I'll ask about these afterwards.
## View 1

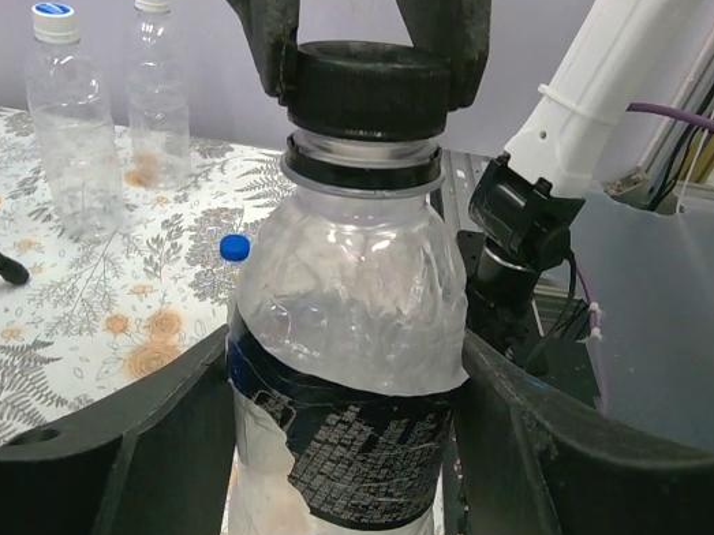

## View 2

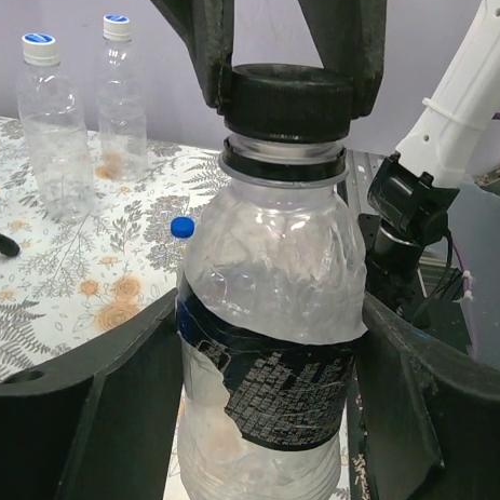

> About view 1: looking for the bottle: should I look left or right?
Left
